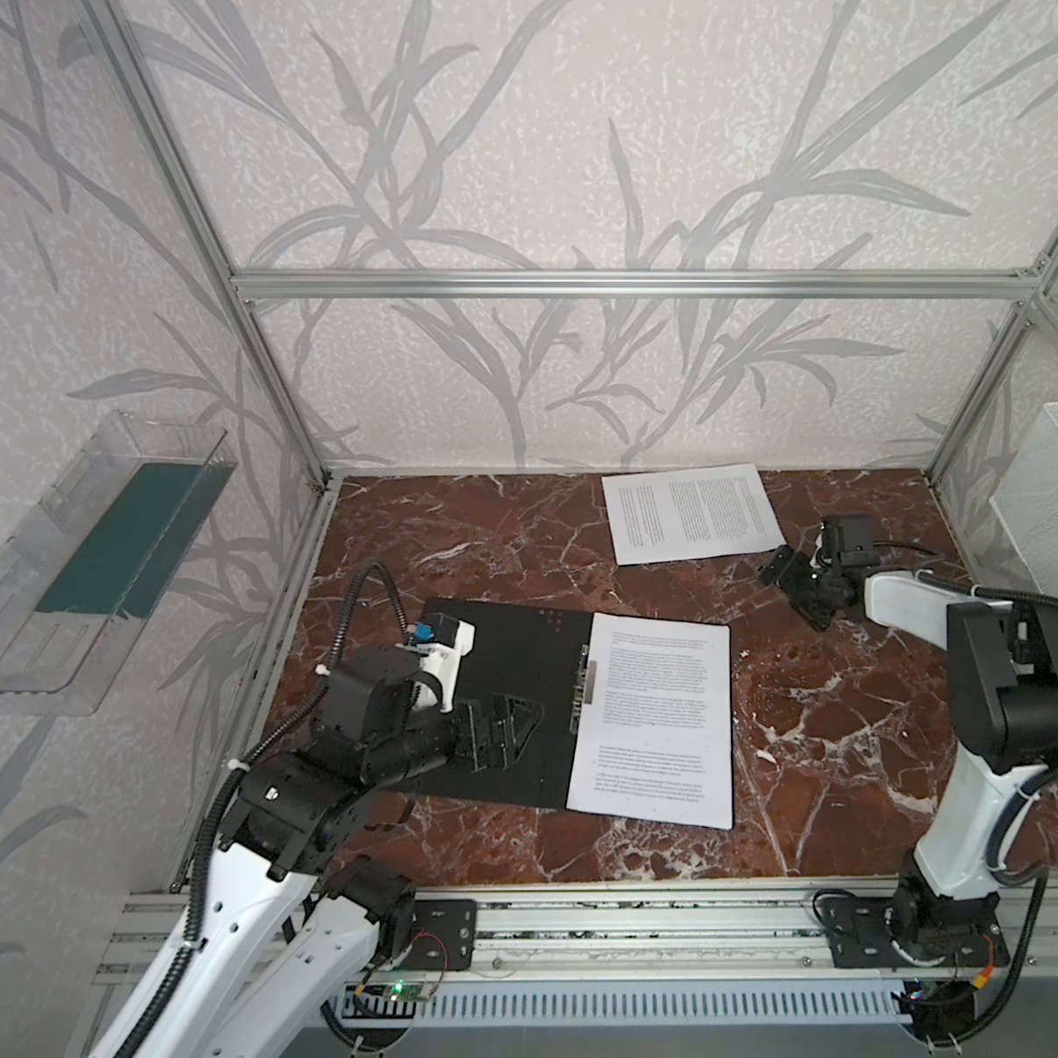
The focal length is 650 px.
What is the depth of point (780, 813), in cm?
85.0
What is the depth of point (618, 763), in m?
0.88
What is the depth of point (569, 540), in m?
1.14
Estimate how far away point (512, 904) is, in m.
0.79
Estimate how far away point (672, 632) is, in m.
1.00
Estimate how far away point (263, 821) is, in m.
0.47
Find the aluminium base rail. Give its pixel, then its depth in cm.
(756, 933), 76.8 cm
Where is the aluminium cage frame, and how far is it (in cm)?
(434, 905), 77.0 cm
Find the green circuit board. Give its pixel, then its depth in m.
(400, 997), 0.715 m
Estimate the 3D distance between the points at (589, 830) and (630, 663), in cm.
24.3
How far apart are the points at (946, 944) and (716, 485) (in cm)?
76.4
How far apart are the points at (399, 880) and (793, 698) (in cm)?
57.9
